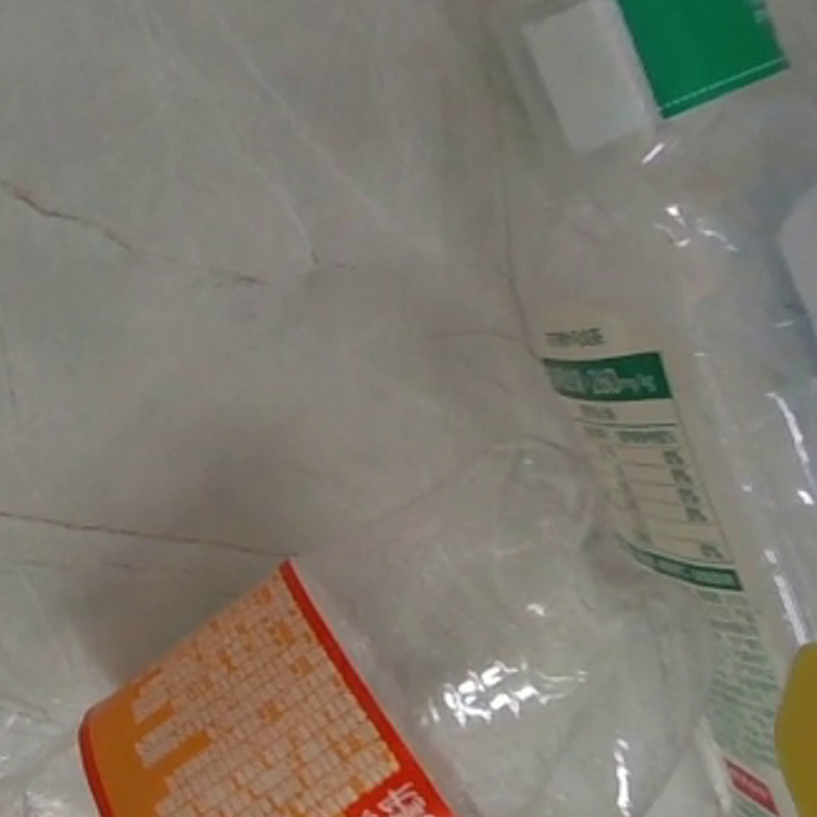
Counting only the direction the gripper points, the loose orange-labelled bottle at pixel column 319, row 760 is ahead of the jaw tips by 24 millimetres.
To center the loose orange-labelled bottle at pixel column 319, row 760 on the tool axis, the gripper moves 5 millimetres to the right and 38 millimetres down.
